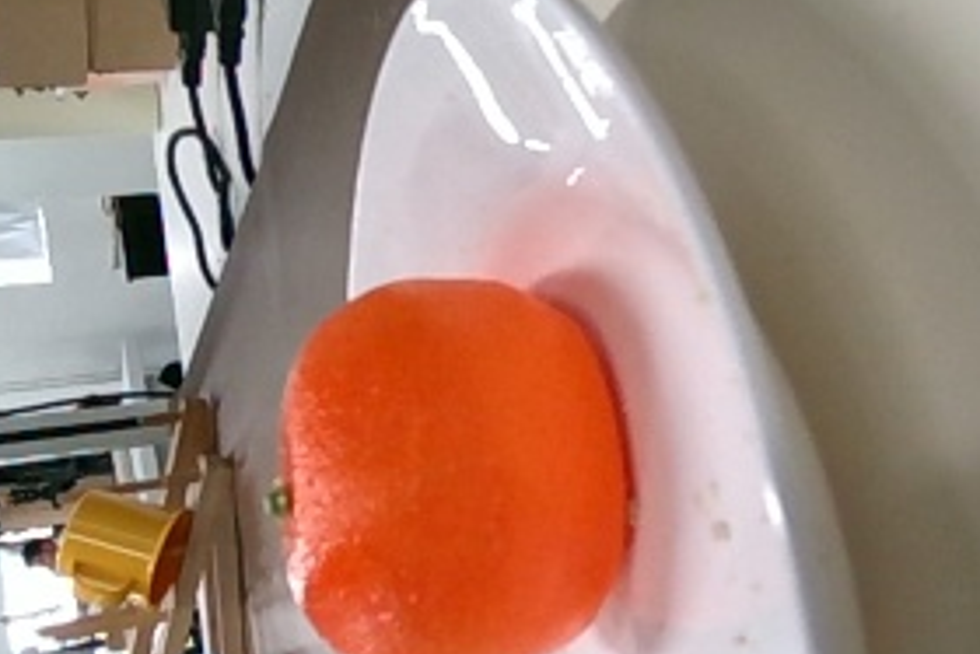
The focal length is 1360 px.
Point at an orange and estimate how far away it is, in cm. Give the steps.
Position in the image: (453, 452)
Edge pixels: (281, 479), (624, 479)
Apparent span = 624 − 281 = 343 px
Real span ≈ 5.6 cm
Distance = focal length × real span ÷ apparent span = 1360 × 5.6 ÷ 343 = 22.2 cm
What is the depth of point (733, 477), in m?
0.191
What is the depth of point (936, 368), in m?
0.162
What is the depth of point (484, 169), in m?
0.231
